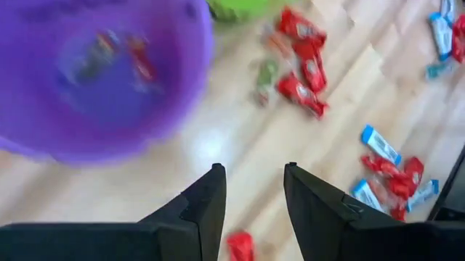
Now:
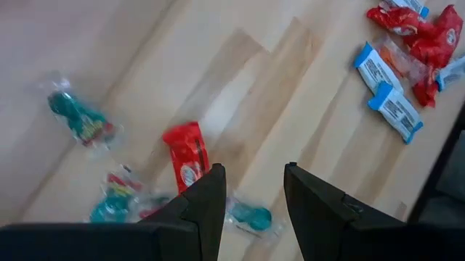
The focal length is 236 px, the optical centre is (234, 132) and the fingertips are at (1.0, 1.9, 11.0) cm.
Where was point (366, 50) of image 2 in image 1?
[361, 183]
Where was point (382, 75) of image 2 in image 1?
[369, 200]
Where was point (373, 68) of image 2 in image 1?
[364, 195]
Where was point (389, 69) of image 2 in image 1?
[374, 197]
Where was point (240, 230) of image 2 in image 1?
out of view
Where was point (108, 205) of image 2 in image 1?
out of view
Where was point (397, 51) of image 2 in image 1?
[380, 186]
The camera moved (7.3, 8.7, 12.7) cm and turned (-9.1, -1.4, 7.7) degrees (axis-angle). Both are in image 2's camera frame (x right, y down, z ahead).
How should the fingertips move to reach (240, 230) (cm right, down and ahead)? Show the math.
Same point in image 1: out of view, so can't triangulate
Depth by eye ≈ 23.6 cm
Right of the camera = (x - centre x) · depth / focal length = (240 - 234) · 23.6 / 236 = 0.6 cm
Down from the camera = (y - centre y) · depth / focal length = (230 - 132) · 23.6 / 236 = 9.8 cm
From the fingertips = (right, down, depth) - fingertips = (0.6, 9.8, 23.6) - (1.0, 1.9, 11.0) = (-0.4, 7.9, 12.6) cm
Would closing now pinch that exact spot? no
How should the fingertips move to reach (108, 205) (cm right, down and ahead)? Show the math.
Same point in image 1: out of view, so can't triangulate
Depth by eye ≈ 18.8 cm
Right of the camera = (x - centre x) · depth / focal length = (108 - 234) · 18.8 / 236 = -10.0 cm
Down from the camera = (y - centre y) · depth / focal length = (205 - 132) · 18.8 / 236 = 5.8 cm
From the fingertips = (right, down, depth) - fingertips = (-10.0, 5.8, 18.8) - (1.0, 1.9, 11.0) = (-11.0, 3.9, 7.8) cm
Would closing now pinch that exact spot? no
